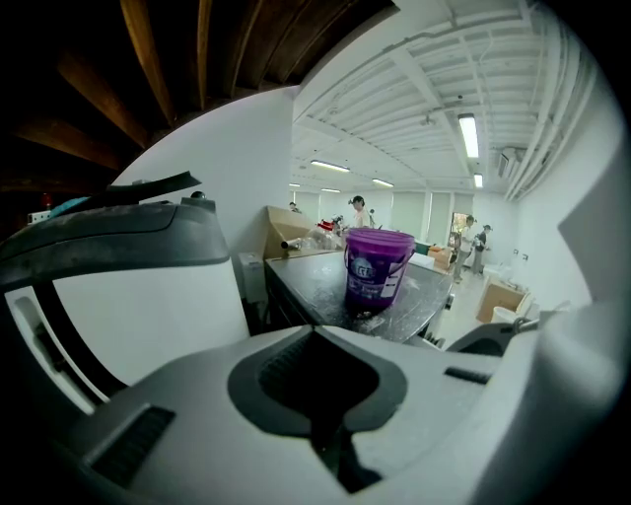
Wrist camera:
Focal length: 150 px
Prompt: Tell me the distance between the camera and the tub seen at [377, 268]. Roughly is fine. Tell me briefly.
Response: Maybe 0.3m.

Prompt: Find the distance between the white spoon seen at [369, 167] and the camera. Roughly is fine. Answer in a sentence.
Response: I can't spot any white spoon.

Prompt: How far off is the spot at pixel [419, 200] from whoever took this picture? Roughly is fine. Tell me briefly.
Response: Roughly 4.5m.

